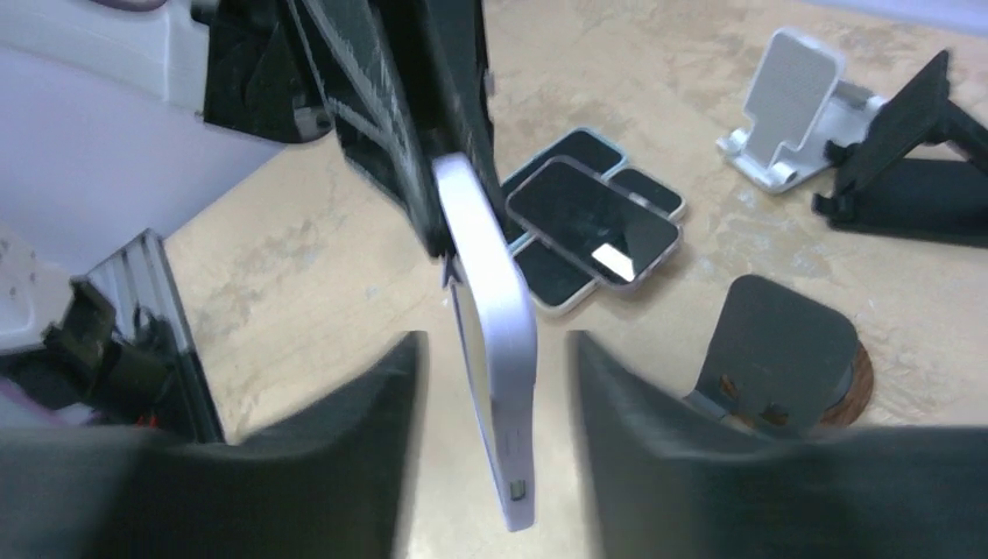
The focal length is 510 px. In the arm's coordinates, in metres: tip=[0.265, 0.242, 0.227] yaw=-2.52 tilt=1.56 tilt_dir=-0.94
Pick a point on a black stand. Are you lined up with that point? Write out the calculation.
Black stand: pixel (914, 198)
Where the gripper would land if it went straight down: (622, 514)
Offset right in the image: about 0.232 m
Offset up in the image: about 0.185 m
Image right, in the arm's axes = (cos(yaw), sin(yaw)) = (cos(-2.52), sin(-2.52)) = (-0.813, -0.582)
Image up, in the arm's axes = (-sin(yaw), cos(yaw)) = (0.582, -0.813)
Move = offset right * image right + offset up * image up = 0.232 * (-0.813, -0.582) + 0.185 * (0.582, -0.813) = (-0.081, -0.285) m
Target = tip + move = (0.265, 0.242) + (-0.081, -0.285) = (0.184, -0.043) m
Length of the move = sqrt((-0.081)^2 + (-0.285)^2) = 0.296 m
Lined up (within 0.02 m)? 0.296 >= 0.02, so no
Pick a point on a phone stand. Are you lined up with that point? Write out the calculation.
Phone stand: pixel (807, 107)
Where the gripper would land if it went straight down: (622, 514)
Offset right in the image: about 0.175 m
Offset up in the image: about 0.234 m
Image right, in the arm's axes = (cos(yaw), sin(yaw)) = (cos(-2.52), sin(-2.52)) = (-0.813, -0.582)
Image up, in the arm's axes = (-sin(yaw), cos(yaw)) = (0.582, -0.813)
Move = offset right * image right + offset up * image up = 0.175 * (-0.813, -0.582) + 0.234 * (0.582, -0.813) = (-0.006, -0.292) m
Target = tip + move = (0.265, 0.242) + (-0.006, -0.292) = (0.259, -0.050) m
Length of the move = sqrt((-0.006)^2 + (-0.292)^2) = 0.292 m
Lined up (within 0.02 m)? 0.292 >= 0.02, so no
